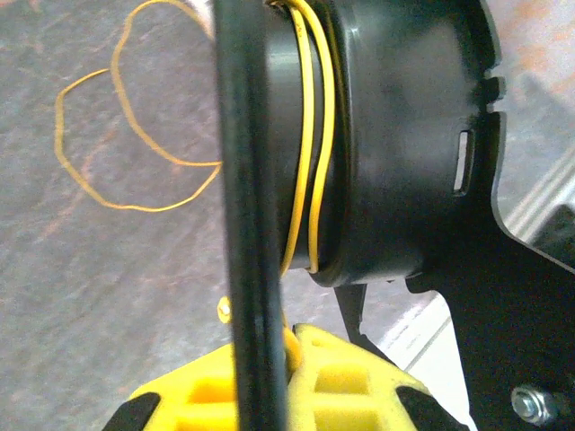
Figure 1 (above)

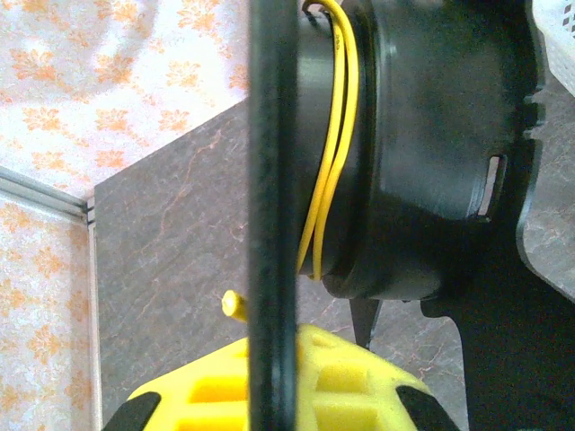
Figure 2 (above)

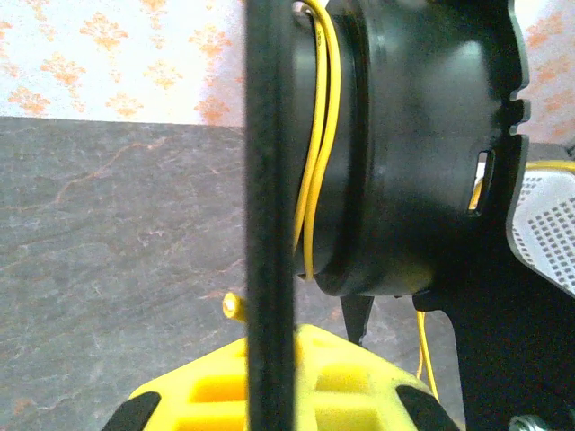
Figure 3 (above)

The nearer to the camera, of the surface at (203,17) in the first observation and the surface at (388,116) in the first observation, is the surface at (388,116) in the first observation.
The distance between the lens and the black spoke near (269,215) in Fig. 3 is 40 millimetres.
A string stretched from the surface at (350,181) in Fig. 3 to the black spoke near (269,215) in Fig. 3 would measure 61 millimetres.
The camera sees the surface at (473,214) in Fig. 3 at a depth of 100 millimetres.
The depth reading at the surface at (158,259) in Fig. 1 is 434 millimetres.
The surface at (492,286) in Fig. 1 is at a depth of 97 millimetres.
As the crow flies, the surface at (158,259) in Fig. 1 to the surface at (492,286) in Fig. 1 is 399 millimetres.
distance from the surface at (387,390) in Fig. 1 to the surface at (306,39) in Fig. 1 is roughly 85 millimetres
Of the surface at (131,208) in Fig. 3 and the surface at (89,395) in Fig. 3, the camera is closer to the surface at (89,395) in Fig. 3.
